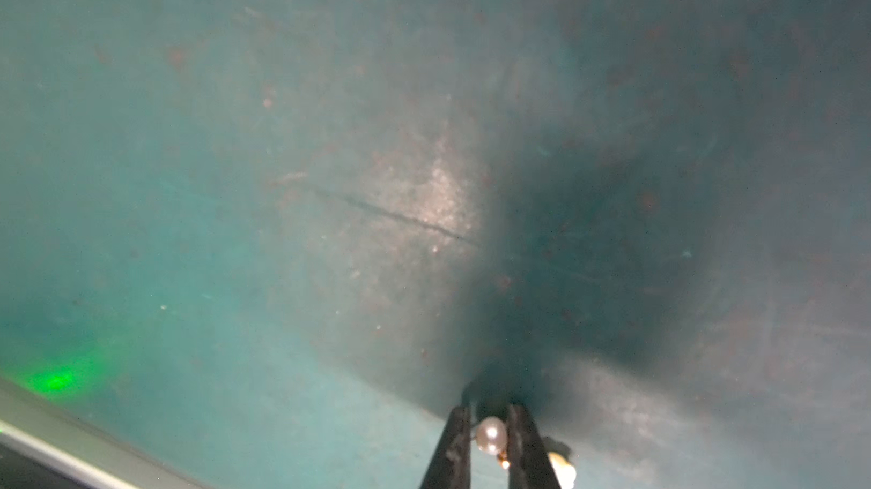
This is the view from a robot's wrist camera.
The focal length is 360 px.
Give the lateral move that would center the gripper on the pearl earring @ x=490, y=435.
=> right: 3 mm
